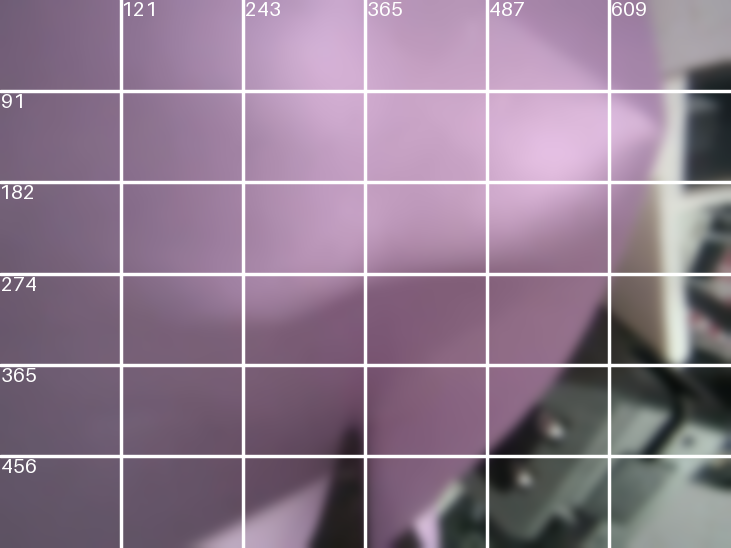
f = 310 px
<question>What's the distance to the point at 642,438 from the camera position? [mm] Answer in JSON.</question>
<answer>{"estimate_mm": 84}</answer>
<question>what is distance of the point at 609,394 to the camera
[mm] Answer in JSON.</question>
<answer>{"estimate_mm": 80}</answer>
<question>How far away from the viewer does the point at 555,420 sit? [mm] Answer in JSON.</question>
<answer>{"estimate_mm": 89}</answer>
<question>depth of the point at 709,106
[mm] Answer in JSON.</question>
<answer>{"estimate_mm": 89}</answer>
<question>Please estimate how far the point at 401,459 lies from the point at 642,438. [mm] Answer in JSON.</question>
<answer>{"estimate_mm": 66}</answer>
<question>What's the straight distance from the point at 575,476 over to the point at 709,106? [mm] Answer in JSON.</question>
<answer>{"estimate_mm": 109}</answer>
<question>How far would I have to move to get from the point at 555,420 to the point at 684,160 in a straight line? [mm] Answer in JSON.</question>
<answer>{"estimate_mm": 83}</answer>
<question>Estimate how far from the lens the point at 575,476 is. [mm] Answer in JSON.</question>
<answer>{"estimate_mm": 91}</answer>
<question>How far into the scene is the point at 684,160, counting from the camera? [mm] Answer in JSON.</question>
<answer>{"estimate_mm": 91}</answer>
